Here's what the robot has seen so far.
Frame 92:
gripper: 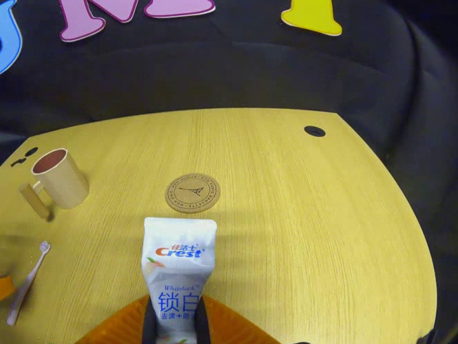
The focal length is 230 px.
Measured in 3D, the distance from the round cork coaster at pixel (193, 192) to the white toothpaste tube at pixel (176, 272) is 26 cm.
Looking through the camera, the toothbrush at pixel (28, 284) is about 19 cm away.
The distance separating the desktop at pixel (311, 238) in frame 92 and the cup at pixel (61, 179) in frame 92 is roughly 40 cm.
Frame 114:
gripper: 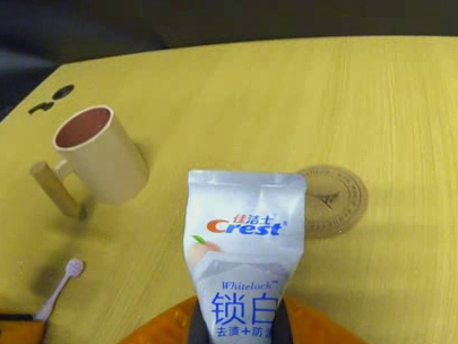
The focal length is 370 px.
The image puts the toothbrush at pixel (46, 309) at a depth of 32 cm.
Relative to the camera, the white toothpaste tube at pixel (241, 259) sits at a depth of 12 cm.
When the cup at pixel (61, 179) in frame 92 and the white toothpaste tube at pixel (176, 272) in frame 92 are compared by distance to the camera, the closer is the white toothpaste tube.
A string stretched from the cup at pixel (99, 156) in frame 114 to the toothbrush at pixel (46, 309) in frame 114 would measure 19 cm.
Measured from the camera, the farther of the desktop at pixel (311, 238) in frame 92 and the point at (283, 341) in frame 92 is the desktop at pixel (311, 238) in frame 92.
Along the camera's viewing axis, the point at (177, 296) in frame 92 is 10 cm out.
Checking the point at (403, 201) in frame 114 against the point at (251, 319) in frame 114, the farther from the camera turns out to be the point at (403, 201) in frame 114.
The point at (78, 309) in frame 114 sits 32 cm from the camera.
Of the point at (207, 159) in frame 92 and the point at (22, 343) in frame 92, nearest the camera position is the point at (22, 343) in frame 92.
